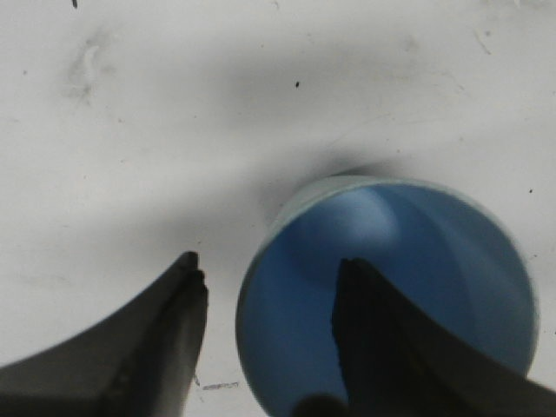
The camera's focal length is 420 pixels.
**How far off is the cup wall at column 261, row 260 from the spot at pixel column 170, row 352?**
approx. 0.079 meters

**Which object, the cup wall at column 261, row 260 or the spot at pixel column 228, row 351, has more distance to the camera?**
the spot at pixel column 228, row 351

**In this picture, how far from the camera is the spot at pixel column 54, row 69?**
approx. 0.175 meters

